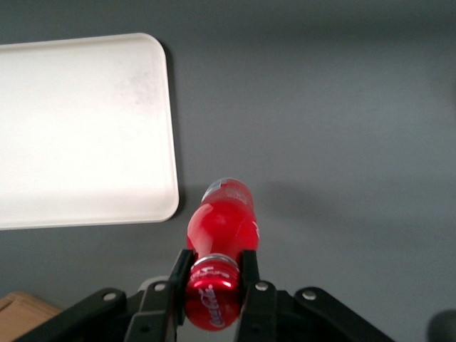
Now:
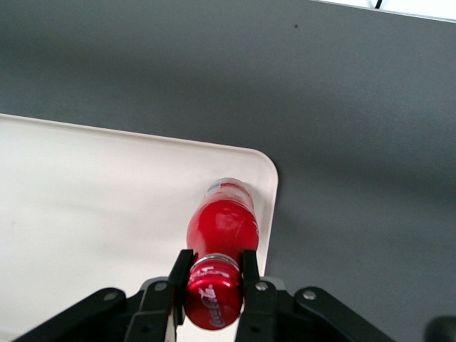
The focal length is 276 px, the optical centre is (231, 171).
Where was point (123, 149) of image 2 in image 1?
[42, 60]
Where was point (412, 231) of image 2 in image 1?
[278, 74]
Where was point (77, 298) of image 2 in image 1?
[42, 183]
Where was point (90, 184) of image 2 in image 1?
[25, 94]
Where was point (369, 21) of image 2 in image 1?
out of view
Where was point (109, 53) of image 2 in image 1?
out of view
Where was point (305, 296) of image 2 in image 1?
on the gripper
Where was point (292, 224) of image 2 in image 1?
[185, 89]
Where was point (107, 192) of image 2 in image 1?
[40, 97]
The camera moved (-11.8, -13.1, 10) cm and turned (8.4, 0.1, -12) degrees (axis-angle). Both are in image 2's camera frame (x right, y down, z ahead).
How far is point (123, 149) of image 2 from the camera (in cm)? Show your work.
Same point in image 1: (42, 60)
Lens distortion: small
With the camera's turn undone = (42, 60) rotated by (-8.4, -0.1, 12) degrees = (73, 70)
Disparity in y = 70 - 149 = -79 px
Pixels from centre = 70 - 171 = -101 px
Depth = (focal length * move down - pixels from centre * move ahead) / disparity = (276 * (-13.1) - (-101) * 10) / (-79) = (-3615.6 - (-1010)) / (-79) = -2605.6 / (-79) = 33.0 cm
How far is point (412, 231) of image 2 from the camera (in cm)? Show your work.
Same point in image 1: (278, 74)
Lens distortion: small
With the camera's turn undone = (278, 74) rotated by (-8.4, -0.1, 12) degrees = (290, 128)
Disparity in x = 290 - 412 = -122 px
Pixels from centre = 290 - 231 = 59 px
Depth = (focal length * move right - pixels from centre * move ahead) / disparity = (276 * (-11.8) - 59 * 10) / (-122) = (-3256.8 - 590) / (-122) = -3846.8 / (-122) = 31.5 cm
